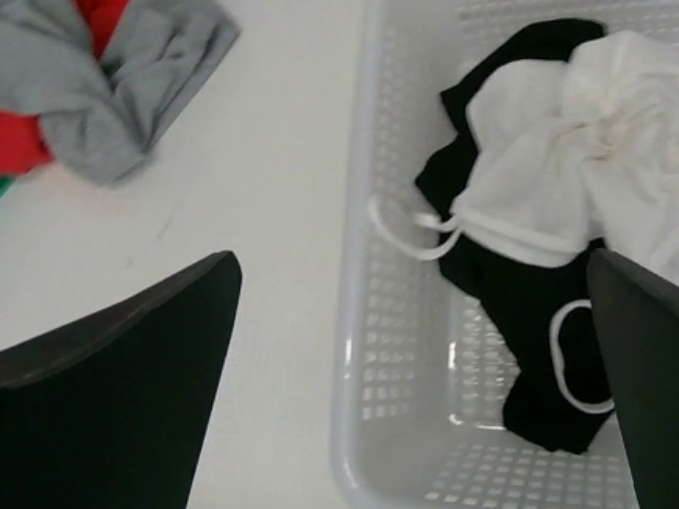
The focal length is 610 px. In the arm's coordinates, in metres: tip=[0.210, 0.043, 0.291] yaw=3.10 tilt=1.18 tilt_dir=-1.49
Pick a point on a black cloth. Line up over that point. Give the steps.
Black cloth: at (520, 297)
Going straight down, the gripper lands at: (528, 324)
Error right in the image ≈ -0.004 m
Error up in the image ≈ 0.016 m
Image right, in the arm's axes = (cos(yaw), sin(yaw)) = (cos(3.10), sin(3.10)) = (-0.999, 0.042)
Image up, in the arm's axes = (-sin(yaw), cos(yaw)) = (-0.042, -0.999)
Move = error right * image right + error up * image up = -0.004 * (-0.999, 0.042) + 0.016 * (-0.042, -0.999) = (0.003, -0.016) m
New position = tip + move = (0.210, 0.043) + (0.003, -0.016) = (0.213, 0.027) m
Distance to move = sqrt(0.003^2 + (-0.016)^2) = 0.016 m
Lined up before the move (within 0.02 m)? 0.016 < 0.02, so yes
